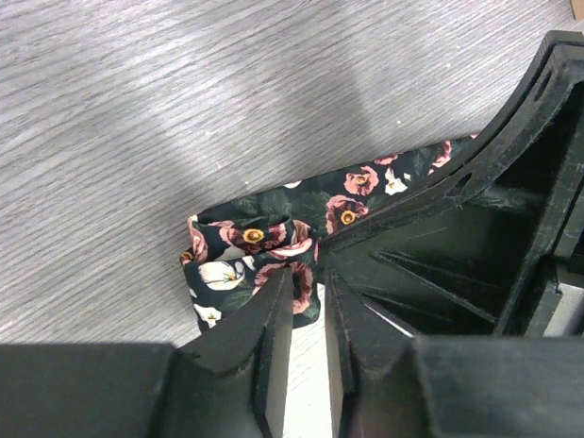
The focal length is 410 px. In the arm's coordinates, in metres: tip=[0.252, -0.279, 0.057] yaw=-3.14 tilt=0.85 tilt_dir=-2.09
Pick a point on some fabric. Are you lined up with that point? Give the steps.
Fabric: at (258, 233)
Spot straight below the gripper: (275, 262)
Offset right in the picture ≈ -0.005 m
Offset up in the picture ≈ 0.011 m
Picture right, in the arm's axes = (cos(yaw), sin(yaw)) = (cos(-3.14), sin(-3.14)) = (-1.000, -0.002)
Picture up, in the arm's axes = (-sin(yaw), cos(yaw)) = (0.002, -1.000)
Move = offset right × picture right + offset up × picture up = -0.005 × (-1.000, -0.002) + 0.011 × (0.002, -1.000) = (0.005, -0.011) m
Goal = tip + move = (0.252, -0.279) + (0.005, -0.011) = (0.257, -0.290) m
Length of the move = √(0.005² + (-0.011)²) = 0.012 m
Lined up (within 0.02 m)? 0.012 < 0.02, so yes
